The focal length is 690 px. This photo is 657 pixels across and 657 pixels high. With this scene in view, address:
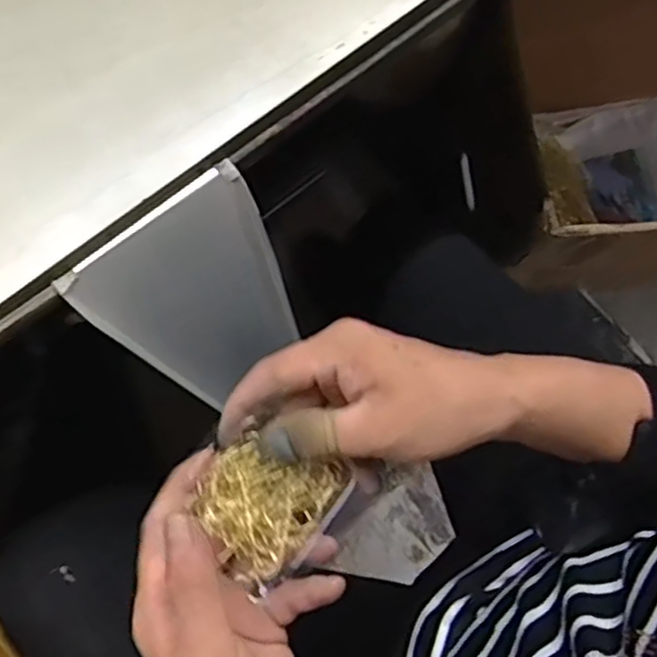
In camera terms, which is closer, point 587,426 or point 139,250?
point 587,426

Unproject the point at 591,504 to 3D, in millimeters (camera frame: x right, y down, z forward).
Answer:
(135, 90, 374)

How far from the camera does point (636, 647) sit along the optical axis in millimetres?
298

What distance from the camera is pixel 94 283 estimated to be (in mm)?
379

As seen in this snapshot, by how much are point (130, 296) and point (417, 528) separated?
2.648 feet

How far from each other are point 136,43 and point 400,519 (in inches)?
34.21

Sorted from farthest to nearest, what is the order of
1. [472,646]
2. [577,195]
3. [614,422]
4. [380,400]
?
1. [577,195]
2. [472,646]
3. [614,422]
4. [380,400]

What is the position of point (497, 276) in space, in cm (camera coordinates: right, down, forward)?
(16.1, -5.1, 66.6)

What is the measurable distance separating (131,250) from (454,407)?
0.197m

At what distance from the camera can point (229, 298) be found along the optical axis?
0.424 metres

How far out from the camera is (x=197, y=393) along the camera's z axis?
42.8 centimetres

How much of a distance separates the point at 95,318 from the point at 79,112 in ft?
0.386

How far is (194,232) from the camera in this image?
1.299 ft

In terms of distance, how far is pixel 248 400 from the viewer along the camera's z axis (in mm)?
333

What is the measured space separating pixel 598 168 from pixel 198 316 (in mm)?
1024

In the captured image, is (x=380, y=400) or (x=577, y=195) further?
(x=577, y=195)

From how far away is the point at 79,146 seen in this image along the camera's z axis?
1.240ft

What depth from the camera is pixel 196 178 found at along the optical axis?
1.263 ft

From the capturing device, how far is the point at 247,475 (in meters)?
0.336

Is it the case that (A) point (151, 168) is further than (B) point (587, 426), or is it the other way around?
(A) point (151, 168)

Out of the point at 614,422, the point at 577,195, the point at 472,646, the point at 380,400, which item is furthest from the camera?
the point at 577,195

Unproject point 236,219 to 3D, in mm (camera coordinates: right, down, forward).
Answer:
(-55, -65, 404)

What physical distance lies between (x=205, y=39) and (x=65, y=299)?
168mm
